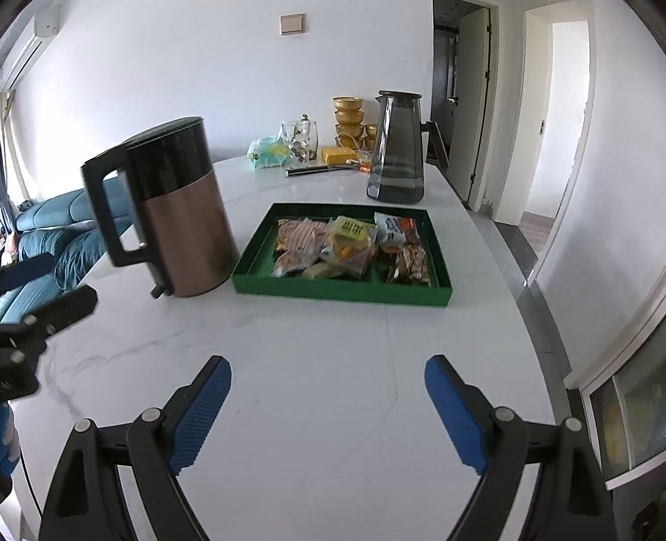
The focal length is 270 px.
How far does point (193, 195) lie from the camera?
0.971ft

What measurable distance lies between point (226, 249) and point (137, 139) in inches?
8.13

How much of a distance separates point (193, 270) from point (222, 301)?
0.06 metres

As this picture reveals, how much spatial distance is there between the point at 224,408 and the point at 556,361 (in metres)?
1.54

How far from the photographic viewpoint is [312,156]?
0.80 m

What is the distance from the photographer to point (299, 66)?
28.82 inches

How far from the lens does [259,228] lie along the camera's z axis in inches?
17.27

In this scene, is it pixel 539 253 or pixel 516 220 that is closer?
pixel 539 253

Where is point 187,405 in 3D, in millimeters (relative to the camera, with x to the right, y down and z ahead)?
(-47, 43, 71)

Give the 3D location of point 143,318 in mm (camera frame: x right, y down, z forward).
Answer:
(-280, 67, 327)

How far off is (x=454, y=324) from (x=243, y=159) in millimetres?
837

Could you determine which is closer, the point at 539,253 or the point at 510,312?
the point at 510,312

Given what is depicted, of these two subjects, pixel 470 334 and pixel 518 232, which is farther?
pixel 518 232

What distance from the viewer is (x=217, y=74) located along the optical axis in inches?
29.58

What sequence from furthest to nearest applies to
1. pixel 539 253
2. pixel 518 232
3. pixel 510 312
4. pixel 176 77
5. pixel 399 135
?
pixel 518 232 → pixel 539 253 → pixel 176 77 → pixel 399 135 → pixel 510 312

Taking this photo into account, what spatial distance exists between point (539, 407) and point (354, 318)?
0.860 ft

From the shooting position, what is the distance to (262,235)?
0.46 metres

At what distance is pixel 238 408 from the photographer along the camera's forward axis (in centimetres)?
24.2

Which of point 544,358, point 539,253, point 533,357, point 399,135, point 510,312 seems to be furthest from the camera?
point 539,253

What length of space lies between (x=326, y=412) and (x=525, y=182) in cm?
236.9

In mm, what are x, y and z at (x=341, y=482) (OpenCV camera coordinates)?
(8, 187, 187)

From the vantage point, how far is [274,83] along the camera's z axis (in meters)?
0.78

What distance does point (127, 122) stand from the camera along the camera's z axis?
859 mm
